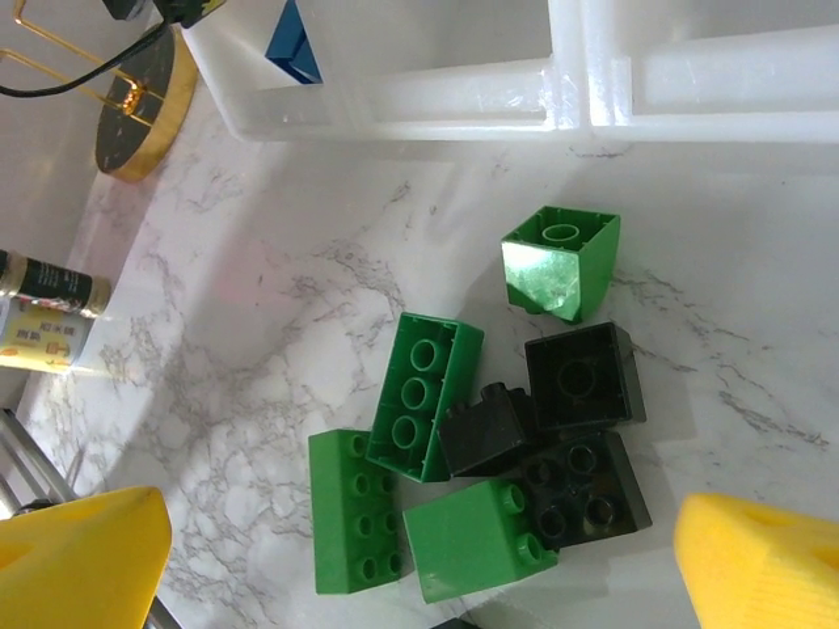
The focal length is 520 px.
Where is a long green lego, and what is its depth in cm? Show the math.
Position in the image: (354, 514)
Edges: (350, 430), (359, 590)
Span in pixels = sqrt((359 - 350)**2 + (590 - 430)**2) = 160 px
True span ~ 6.2 cm
Distance = focal length * true span / span in pixels = 520 * 6.2 / 160 = 20.1 cm
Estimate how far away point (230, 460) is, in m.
0.308
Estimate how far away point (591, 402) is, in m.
0.167
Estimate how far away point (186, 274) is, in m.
0.390
